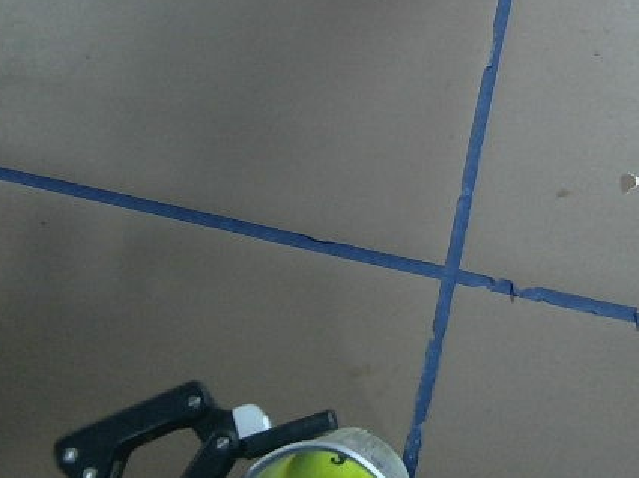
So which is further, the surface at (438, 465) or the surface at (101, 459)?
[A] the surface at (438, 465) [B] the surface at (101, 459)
A
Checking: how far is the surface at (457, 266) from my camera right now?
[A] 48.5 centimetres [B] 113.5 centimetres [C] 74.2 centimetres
A
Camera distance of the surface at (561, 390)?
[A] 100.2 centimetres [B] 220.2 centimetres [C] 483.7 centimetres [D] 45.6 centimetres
D
